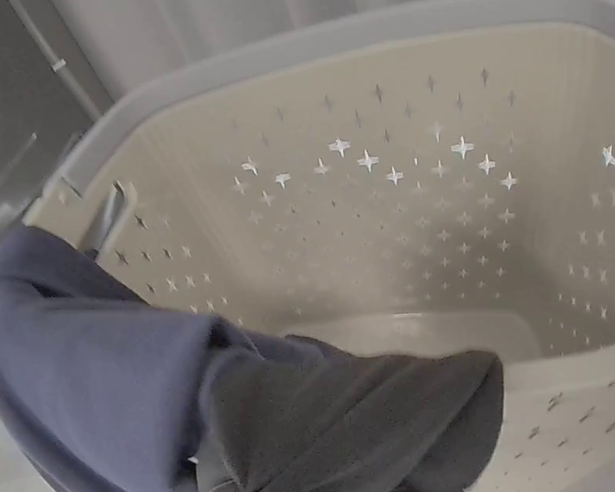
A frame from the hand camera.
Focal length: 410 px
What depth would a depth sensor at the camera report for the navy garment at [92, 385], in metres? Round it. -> Maybe 0.12 m.
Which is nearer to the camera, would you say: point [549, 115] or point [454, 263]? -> It looks like point [549, 115] is nearer.
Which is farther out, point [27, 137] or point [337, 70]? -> point [27, 137]
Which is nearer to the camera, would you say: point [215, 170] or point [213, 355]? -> Point [213, 355] is the nearer one.
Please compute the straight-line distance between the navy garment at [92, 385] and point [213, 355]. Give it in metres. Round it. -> approx 0.04 m
